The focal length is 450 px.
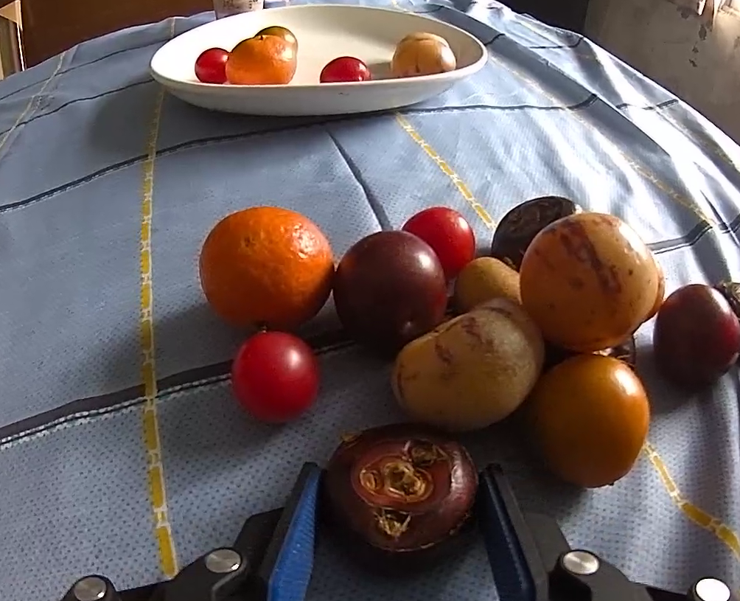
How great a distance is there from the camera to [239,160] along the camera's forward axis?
23.8cm

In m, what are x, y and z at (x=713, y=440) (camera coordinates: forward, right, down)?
(0.131, 0.131, 0.049)

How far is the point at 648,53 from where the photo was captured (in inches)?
48.53

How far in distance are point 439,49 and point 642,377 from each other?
0.246 metres

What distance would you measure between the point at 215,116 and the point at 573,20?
1.625m

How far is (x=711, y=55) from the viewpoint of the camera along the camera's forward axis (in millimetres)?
1016

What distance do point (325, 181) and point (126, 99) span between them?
0.756 feet

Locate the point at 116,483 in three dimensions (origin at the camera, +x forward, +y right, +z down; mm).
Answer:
(119, -82, 54)

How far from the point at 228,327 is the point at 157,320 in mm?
31

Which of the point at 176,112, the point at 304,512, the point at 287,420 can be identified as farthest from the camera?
the point at 176,112

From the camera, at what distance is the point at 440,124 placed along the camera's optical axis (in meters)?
0.281

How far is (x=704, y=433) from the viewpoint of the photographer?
0.134 meters

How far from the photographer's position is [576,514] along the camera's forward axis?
0.380 ft

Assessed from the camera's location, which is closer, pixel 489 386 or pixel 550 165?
pixel 489 386

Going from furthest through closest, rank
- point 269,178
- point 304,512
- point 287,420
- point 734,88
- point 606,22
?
1. point 606,22
2. point 734,88
3. point 269,178
4. point 287,420
5. point 304,512

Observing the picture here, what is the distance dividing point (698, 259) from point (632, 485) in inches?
6.61

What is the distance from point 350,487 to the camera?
10.4 cm

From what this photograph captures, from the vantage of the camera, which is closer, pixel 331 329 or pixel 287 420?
pixel 287 420

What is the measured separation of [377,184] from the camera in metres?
0.225

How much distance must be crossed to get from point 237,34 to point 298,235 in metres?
0.338

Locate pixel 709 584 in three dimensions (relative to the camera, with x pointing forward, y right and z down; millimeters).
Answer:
(54, 63, 50)

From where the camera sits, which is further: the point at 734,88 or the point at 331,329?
the point at 734,88

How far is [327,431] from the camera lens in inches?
5.31
